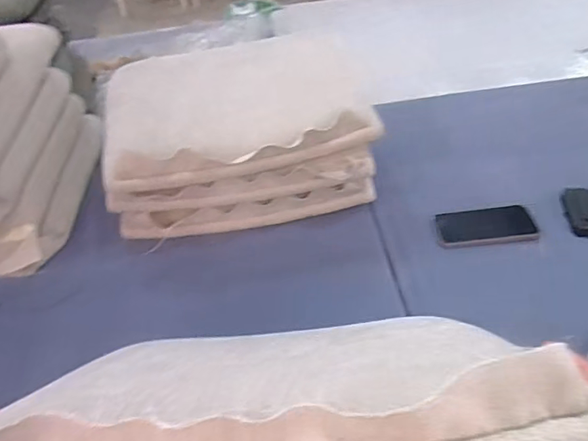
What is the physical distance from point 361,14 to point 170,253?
6.059 ft

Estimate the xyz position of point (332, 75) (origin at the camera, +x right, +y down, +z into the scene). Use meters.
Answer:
(0.074, -0.280, 0.973)

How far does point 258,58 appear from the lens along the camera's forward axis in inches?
39.56

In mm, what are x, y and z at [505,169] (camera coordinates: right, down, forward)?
(410, -99, 976)

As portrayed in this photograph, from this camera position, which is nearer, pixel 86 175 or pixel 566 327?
pixel 566 327

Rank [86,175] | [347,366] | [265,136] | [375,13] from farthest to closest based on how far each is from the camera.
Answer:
[375,13], [86,175], [265,136], [347,366]

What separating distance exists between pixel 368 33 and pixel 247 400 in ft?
6.851

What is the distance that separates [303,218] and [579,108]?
68.2 cm

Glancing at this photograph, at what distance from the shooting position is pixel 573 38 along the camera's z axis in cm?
189.5

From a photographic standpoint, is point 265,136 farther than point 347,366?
Yes

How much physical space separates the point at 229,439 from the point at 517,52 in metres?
1.983

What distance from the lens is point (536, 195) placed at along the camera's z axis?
0.920m

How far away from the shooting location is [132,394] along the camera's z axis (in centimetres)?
37.8

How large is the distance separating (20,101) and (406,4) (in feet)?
6.381

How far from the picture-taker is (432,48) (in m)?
2.028

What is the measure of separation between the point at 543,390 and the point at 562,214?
669 mm

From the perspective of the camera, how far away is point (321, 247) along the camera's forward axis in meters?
0.887

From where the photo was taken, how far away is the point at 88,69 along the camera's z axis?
184.2 cm

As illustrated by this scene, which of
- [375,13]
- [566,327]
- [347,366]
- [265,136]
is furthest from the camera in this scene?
[375,13]

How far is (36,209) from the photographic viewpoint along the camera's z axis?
2.952 feet

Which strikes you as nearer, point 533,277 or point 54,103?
point 533,277

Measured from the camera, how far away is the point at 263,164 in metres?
0.805

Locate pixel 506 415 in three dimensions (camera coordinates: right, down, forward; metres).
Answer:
(0.124, 0.114, 0.295)
